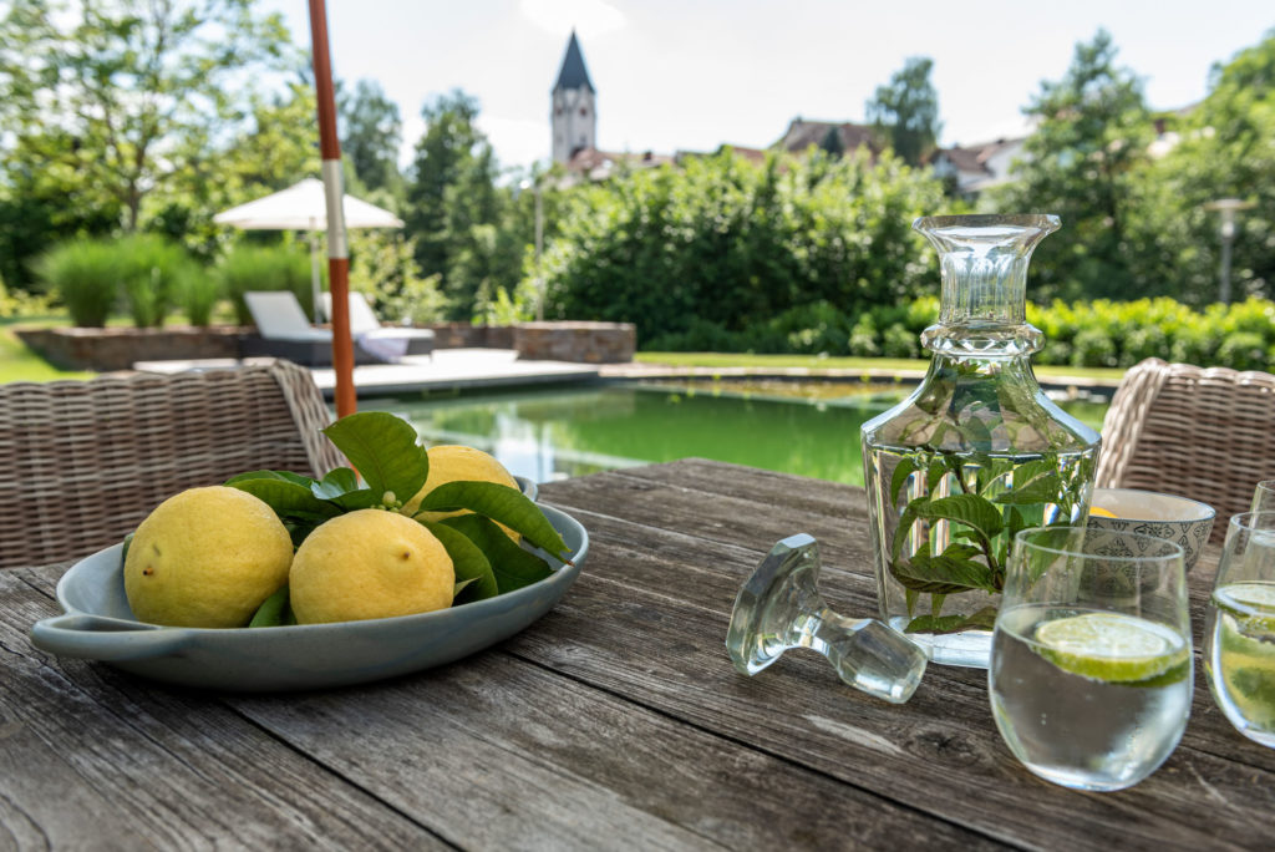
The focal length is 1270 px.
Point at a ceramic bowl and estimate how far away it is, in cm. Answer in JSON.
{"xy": [290, 644], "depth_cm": 64.7}
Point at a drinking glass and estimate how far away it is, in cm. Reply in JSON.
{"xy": [1093, 654], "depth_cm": 54.6}
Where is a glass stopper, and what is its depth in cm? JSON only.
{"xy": [817, 628], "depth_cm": 69.0}
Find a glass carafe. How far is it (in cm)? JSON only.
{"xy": [969, 445], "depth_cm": 71.0}
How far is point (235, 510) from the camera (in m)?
0.681
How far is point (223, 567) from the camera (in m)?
0.667
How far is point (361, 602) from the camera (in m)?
0.665
